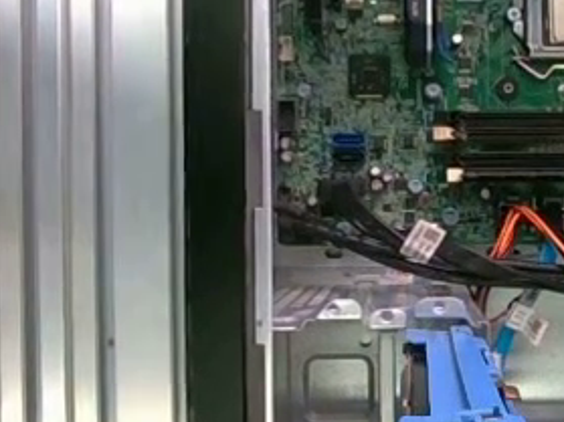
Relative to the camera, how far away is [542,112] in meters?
0.40

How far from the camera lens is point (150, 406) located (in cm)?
44.7

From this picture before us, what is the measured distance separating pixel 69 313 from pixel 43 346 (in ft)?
0.07

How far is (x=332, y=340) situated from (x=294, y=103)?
0.413 feet

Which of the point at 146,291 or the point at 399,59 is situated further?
the point at 146,291

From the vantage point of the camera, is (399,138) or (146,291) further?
(146,291)

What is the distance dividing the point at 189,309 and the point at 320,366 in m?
0.18

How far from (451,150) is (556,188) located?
0.06 meters

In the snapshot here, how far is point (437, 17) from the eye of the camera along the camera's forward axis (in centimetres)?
33.8

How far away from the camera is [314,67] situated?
16.26 inches

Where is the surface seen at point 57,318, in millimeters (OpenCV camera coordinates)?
(-118, 57, 455)

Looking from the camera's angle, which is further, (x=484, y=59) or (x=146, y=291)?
(x=146, y=291)

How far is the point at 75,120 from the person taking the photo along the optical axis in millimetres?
452

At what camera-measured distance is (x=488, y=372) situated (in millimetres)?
176

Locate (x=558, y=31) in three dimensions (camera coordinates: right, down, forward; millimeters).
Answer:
(141, -92, 390)

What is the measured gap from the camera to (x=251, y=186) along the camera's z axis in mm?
262

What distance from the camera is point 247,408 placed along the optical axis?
264 millimetres

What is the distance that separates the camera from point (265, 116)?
0.871 feet

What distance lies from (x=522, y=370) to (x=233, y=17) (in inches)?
10.19

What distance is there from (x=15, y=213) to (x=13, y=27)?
0.328 feet

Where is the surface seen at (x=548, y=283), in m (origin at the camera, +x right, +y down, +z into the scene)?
(0.119, 0.033, 0.344)
